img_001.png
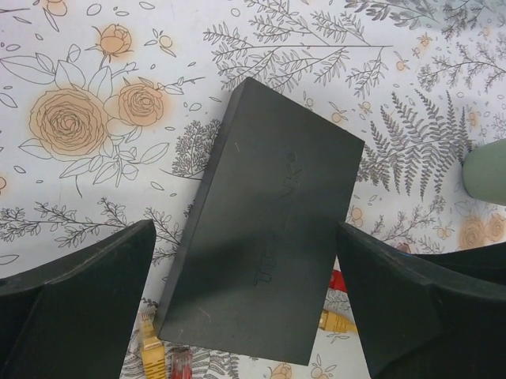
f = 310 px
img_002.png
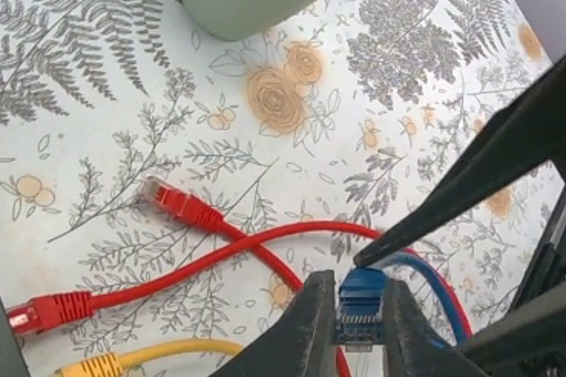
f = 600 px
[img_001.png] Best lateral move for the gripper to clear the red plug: left.
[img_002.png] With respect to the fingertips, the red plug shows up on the left side of the frame.
